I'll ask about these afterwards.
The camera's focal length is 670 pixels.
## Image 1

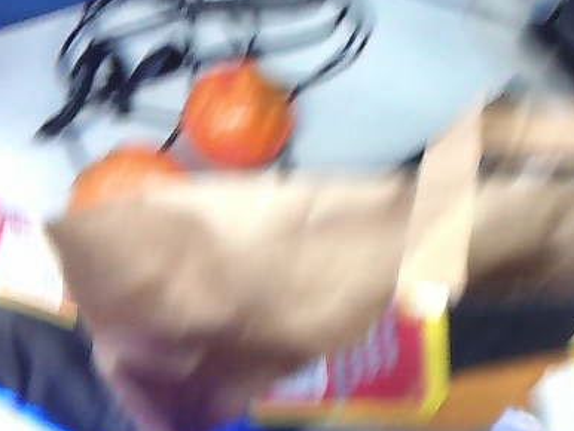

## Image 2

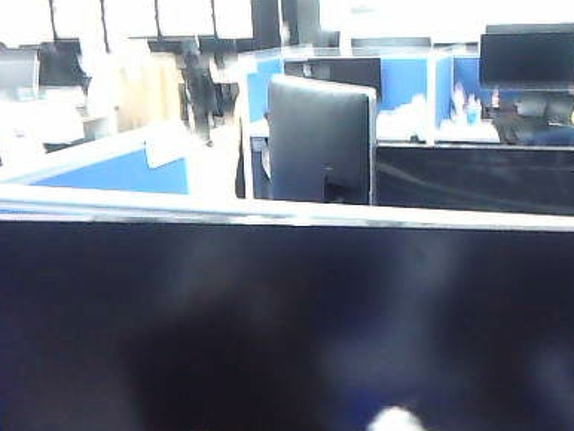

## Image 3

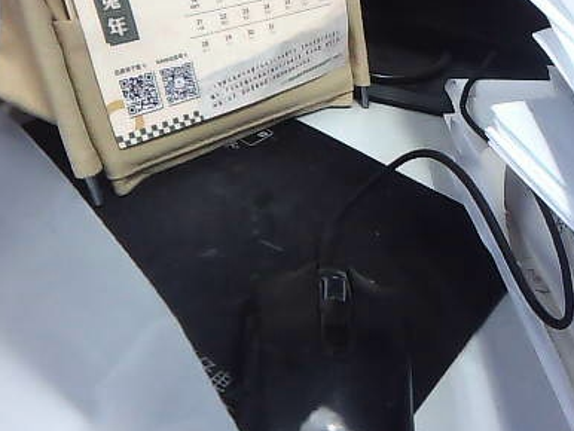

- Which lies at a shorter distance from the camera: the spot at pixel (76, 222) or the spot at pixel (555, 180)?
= spot at pixel (555, 180)
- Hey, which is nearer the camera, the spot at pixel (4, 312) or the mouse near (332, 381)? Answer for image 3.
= mouse near (332, 381)
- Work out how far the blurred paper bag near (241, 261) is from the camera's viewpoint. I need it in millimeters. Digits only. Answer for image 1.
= 243
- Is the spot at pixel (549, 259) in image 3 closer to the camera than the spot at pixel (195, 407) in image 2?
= yes
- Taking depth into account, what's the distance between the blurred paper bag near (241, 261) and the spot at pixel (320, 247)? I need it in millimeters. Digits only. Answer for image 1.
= 29
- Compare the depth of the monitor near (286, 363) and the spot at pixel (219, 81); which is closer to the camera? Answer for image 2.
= monitor near (286, 363)
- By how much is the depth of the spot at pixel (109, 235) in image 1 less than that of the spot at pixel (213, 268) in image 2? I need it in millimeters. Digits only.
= 453
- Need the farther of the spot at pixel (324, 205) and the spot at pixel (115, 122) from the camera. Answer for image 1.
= spot at pixel (115, 122)
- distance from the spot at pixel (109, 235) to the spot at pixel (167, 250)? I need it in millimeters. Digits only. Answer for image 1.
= 19
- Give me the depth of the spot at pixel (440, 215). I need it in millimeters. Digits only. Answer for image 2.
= 642
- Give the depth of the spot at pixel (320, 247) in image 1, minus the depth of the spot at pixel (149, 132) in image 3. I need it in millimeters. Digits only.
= -88
